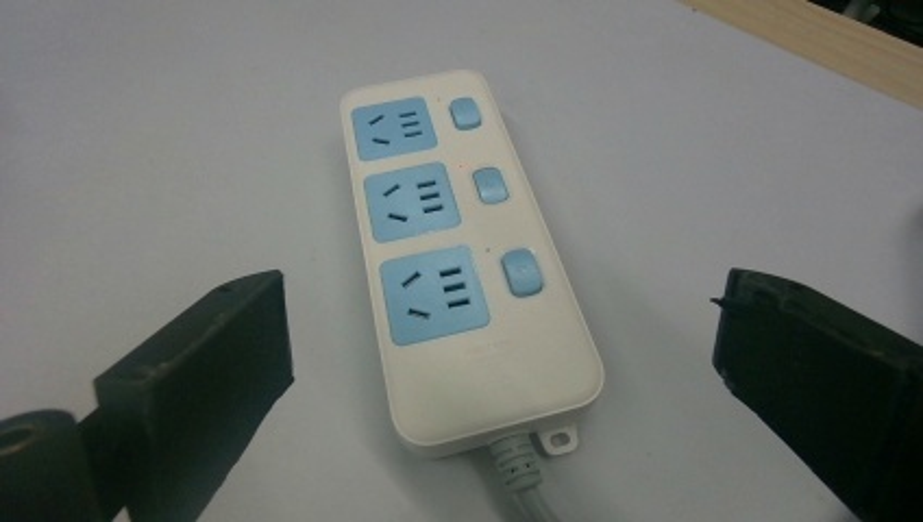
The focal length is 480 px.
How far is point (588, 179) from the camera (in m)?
0.230
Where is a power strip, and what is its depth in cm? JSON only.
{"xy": [490, 364], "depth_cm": 15.4}
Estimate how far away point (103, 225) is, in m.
0.222
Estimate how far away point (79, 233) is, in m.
0.220
